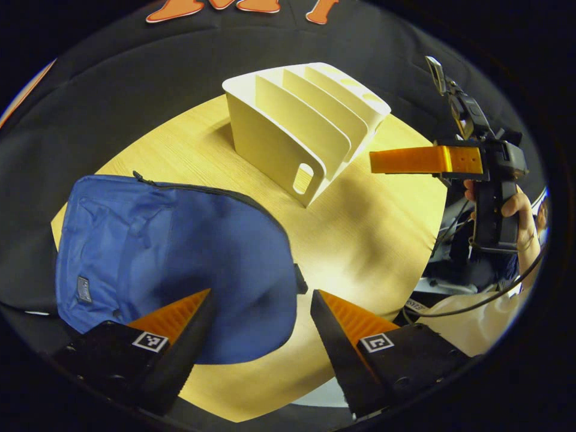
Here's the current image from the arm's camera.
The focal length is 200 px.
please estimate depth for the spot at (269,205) 0.351 metres
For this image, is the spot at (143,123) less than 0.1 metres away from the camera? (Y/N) N
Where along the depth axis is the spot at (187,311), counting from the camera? 0.099 metres
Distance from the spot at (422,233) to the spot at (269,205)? 0.381 metres
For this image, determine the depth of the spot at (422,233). 0.390 metres
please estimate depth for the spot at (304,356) 0.248 metres
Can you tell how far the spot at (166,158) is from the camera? 0.359 metres
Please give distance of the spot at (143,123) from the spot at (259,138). 0.342 metres
